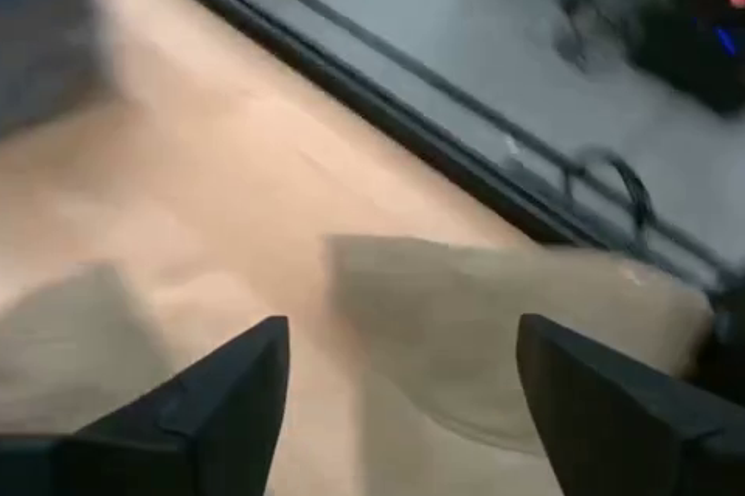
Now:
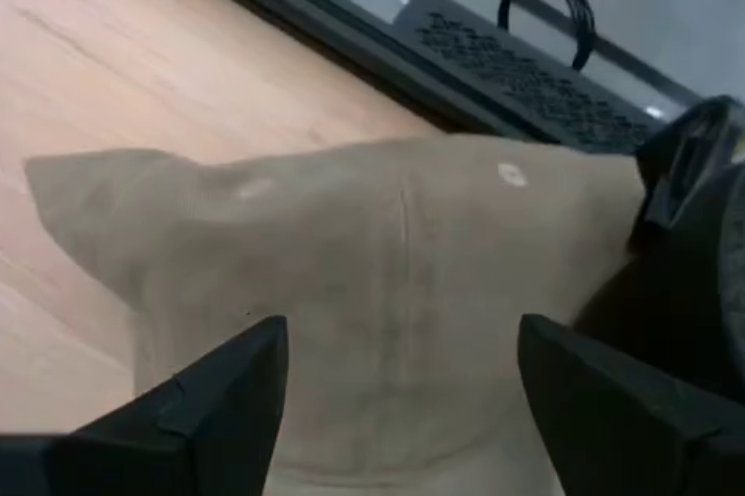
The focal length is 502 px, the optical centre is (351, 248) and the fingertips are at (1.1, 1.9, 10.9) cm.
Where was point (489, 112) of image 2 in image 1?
[567, 229]
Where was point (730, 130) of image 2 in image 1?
out of view
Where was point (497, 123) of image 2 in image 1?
[572, 236]
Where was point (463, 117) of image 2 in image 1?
[548, 230]
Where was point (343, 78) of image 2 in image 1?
[466, 198]
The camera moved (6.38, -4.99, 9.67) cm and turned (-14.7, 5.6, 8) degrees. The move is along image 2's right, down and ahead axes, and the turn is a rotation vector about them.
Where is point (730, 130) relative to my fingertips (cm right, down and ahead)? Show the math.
In image 1: out of view, so can't triangulate
Estimated depth ≈ 20.8 cm
Right of the camera ≈ 15.9 cm
Down from the camera ≈ -5.0 cm
From the fingertips = (right, down, depth) - fingertips = (15.9, -5.0, 20.8) - (1.1, 1.9, 10.9) = (14.8, -6.9, 9.9) cm
Between the fingers? no
